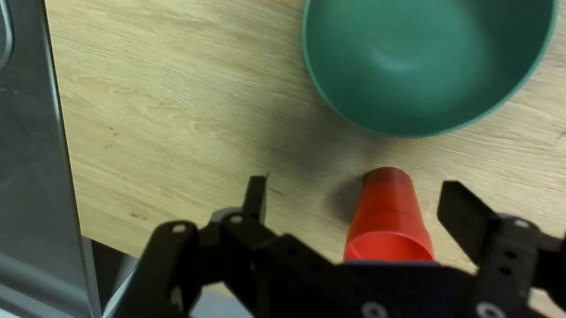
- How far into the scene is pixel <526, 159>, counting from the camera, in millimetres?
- 303 millimetres
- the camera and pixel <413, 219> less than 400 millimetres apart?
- Yep
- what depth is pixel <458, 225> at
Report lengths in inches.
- 5.6 inches
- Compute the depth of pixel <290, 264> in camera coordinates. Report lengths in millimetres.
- 85 millimetres
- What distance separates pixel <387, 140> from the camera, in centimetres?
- 32.9 centimetres
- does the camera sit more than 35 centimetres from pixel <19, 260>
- Yep
